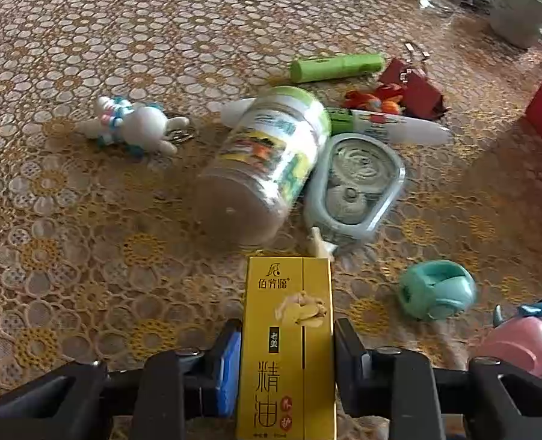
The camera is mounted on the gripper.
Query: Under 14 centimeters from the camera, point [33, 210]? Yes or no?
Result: no
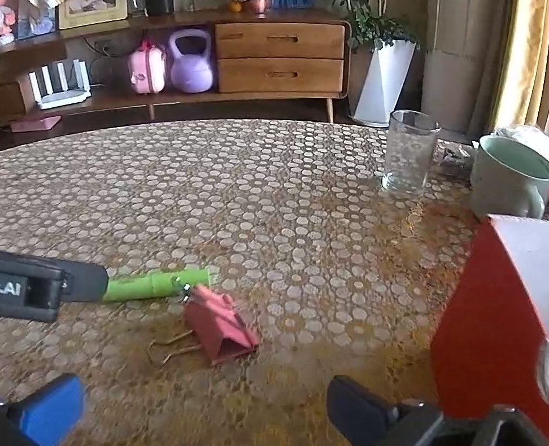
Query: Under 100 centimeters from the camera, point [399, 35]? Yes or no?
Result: no
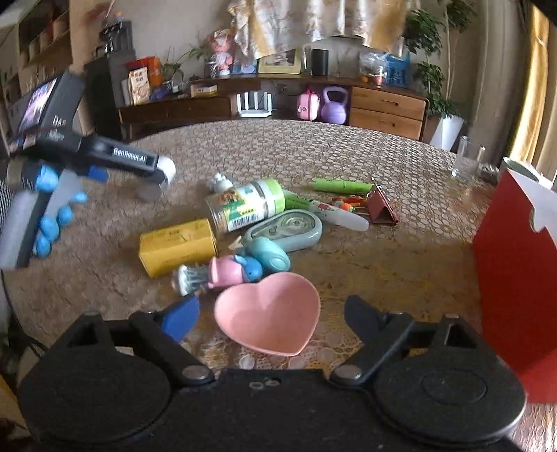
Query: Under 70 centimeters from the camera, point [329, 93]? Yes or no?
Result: no
